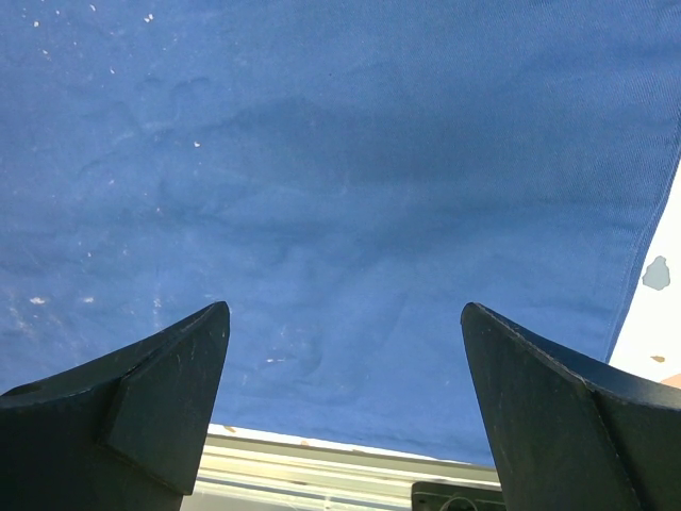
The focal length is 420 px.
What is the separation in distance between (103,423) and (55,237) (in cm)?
23.7

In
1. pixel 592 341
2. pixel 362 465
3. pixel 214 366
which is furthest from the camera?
pixel 362 465

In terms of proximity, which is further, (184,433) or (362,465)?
(362,465)

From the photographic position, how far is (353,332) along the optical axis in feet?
0.875

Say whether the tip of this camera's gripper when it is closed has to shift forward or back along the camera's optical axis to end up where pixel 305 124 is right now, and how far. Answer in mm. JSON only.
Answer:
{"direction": "forward", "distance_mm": 40}

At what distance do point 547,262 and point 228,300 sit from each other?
191 mm

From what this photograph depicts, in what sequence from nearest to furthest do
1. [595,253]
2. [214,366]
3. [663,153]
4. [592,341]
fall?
1. [214,366]
2. [663,153]
3. [595,253]
4. [592,341]

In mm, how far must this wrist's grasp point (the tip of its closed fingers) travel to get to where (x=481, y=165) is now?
92

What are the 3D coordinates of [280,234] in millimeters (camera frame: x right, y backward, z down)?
(-37, -229, -15)

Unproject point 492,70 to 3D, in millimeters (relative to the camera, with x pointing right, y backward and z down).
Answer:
(57, -165, -76)

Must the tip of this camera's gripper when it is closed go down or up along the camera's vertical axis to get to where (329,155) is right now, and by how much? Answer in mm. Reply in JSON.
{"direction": "up", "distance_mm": 67}

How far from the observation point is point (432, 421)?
0.294 metres

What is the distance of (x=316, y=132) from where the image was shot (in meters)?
0.190

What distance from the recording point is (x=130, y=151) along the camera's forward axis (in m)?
0.212

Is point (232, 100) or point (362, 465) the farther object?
point (362, 465)

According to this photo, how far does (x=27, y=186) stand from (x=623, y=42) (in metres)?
0.301

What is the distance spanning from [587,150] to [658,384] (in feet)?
0.415

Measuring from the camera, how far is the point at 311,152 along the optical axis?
0.195 meters

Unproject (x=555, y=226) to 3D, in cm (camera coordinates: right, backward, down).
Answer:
(9.7, -19.5, -1.7)

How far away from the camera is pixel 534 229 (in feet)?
0.650

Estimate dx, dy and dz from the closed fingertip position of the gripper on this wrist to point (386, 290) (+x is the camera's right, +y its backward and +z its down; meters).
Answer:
(0.023, -0.092, -0.002)

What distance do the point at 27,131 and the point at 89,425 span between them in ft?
0.725

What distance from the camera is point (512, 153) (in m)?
0.179

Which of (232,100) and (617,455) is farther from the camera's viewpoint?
(232,100)

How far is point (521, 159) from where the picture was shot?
0.179 metres

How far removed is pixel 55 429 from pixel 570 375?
90 mm

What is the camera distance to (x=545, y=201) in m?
0.188
